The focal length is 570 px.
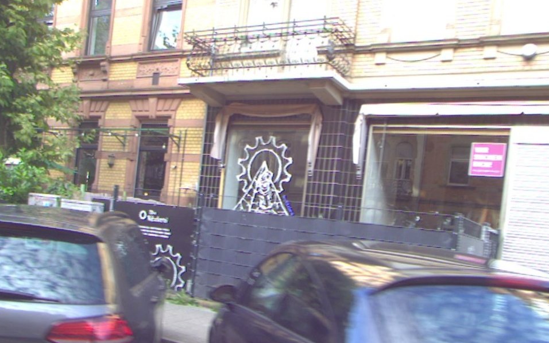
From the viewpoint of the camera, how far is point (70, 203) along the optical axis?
10.0m

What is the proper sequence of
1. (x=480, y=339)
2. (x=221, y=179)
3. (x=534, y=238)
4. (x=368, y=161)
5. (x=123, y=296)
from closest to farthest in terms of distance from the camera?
(x=480, y=339) → (x=123, y=296) → (x=534, y=238) → (x=368, y=161) → (x=221, y=179)

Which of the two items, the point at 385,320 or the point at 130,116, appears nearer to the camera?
the point at 385,320

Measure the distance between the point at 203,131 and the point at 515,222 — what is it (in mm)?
7293

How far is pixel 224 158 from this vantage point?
13.4 metres

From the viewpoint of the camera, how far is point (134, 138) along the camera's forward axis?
594 inches

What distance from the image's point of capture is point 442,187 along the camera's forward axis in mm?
15985

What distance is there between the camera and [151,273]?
464 cm

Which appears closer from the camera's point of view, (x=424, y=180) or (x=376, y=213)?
(x=376, y=213)

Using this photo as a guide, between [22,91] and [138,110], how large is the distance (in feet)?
10.1

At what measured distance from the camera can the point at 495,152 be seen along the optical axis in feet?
35.6

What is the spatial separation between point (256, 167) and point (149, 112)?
310 cm

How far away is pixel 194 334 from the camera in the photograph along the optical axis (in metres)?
6.80

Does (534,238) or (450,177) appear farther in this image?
(450,177)

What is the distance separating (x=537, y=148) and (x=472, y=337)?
335 inches

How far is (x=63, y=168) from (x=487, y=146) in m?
10.7

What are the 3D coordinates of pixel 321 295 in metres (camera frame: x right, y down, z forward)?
(0.20, 0.51, 2.40)

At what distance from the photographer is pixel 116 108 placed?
1549 centimetres

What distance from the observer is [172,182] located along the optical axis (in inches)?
560

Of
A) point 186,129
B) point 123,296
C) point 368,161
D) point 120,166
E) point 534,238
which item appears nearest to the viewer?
point 123,296

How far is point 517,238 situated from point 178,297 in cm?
611

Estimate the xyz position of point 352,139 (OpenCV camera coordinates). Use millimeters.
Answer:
(1615, -607, 12014)

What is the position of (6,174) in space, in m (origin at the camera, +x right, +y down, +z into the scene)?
(-5.18, 0.06, 10.86)
